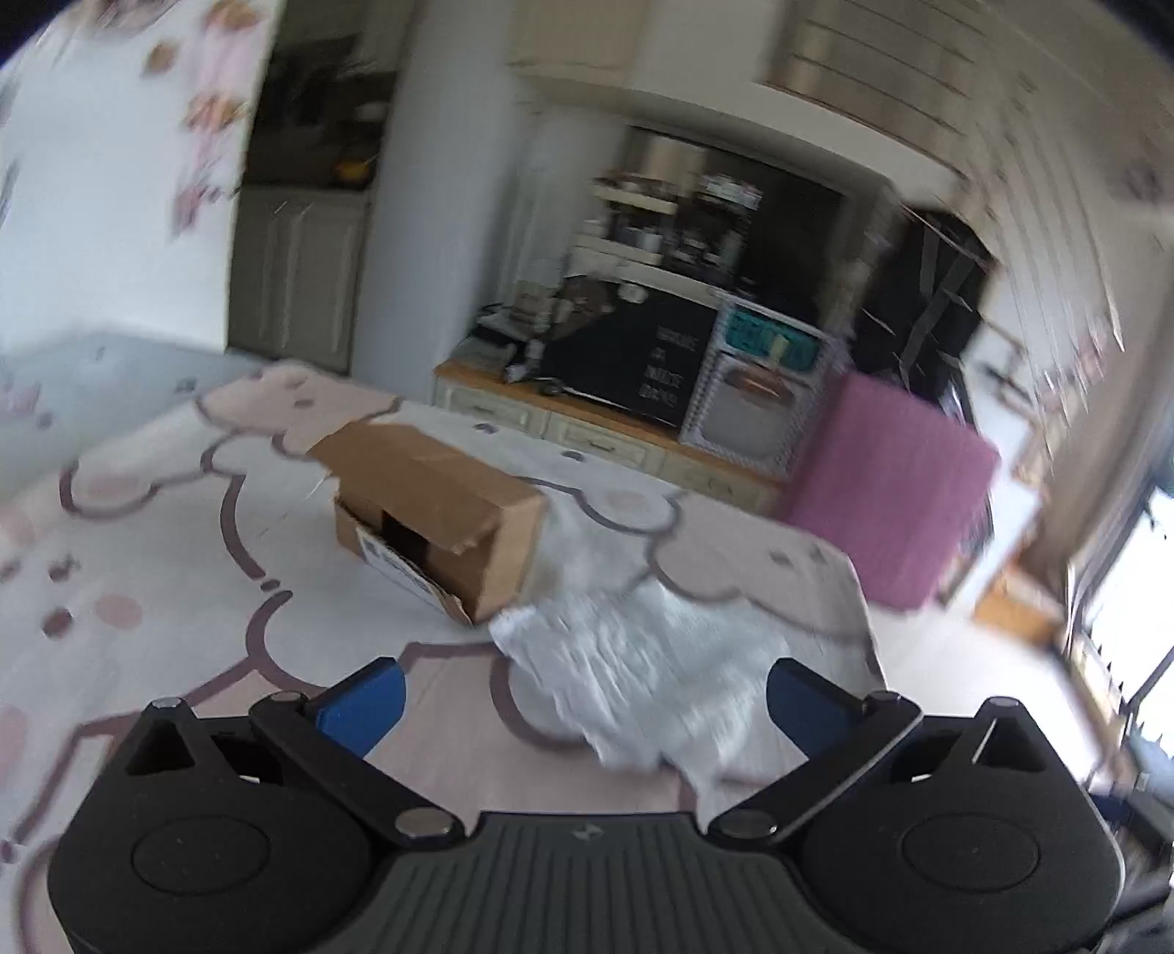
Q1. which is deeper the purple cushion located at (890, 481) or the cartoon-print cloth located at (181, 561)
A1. purple cushion

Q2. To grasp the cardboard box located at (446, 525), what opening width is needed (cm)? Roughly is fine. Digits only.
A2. 10

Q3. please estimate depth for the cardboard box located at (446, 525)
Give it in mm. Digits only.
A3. 290

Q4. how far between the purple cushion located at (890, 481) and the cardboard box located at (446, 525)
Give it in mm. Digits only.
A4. 1803

